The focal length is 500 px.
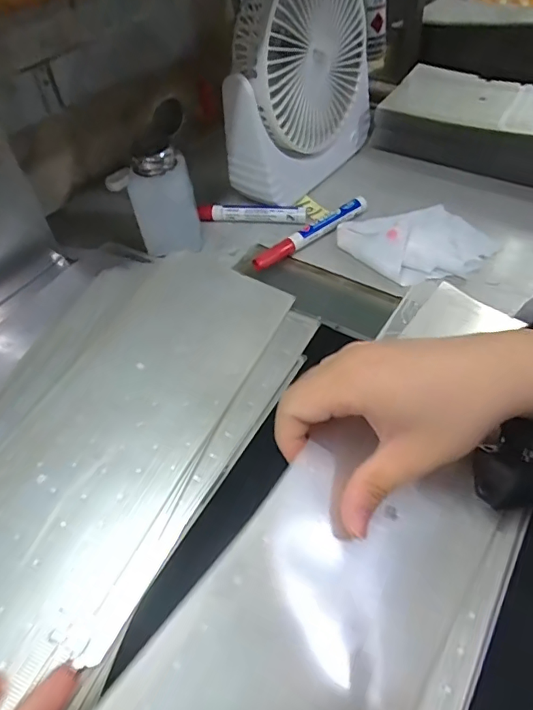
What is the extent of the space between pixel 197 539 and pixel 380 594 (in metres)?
0.114

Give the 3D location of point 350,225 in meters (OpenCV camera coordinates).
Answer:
(0.084, -0.130, 0.495)

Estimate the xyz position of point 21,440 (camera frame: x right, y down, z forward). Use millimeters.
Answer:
(-160, 56, 337)

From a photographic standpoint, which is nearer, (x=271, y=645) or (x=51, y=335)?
(x=271, y=645)

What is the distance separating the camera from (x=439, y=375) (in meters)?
0.242

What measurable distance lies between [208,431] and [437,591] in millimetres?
173

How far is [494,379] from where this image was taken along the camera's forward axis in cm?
24.8

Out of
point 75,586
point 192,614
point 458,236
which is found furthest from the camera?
point 458,236

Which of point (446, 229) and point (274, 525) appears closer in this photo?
point (274, 525)

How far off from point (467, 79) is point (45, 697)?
68.1 cm

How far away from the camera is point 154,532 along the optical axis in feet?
0.993

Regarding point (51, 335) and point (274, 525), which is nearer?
point (274, 525)

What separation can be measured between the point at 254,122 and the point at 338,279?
6.48 inches

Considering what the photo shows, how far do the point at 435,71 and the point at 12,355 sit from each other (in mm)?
571

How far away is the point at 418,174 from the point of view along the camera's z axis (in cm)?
57.6

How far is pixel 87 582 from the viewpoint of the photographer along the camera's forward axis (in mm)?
283

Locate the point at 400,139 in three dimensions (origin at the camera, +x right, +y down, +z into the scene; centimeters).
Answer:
(15.9, -25.4, 57.7)

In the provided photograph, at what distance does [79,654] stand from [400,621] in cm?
16.6

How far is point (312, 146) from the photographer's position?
52.4 cm

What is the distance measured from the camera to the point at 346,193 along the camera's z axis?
585 millimetres

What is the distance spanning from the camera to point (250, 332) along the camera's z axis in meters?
0.408

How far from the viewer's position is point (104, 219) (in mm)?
580

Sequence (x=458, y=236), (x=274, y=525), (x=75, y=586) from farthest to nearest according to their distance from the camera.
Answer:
(x=458, y=236)
(x=75, y=586)
(x=274, y=525)
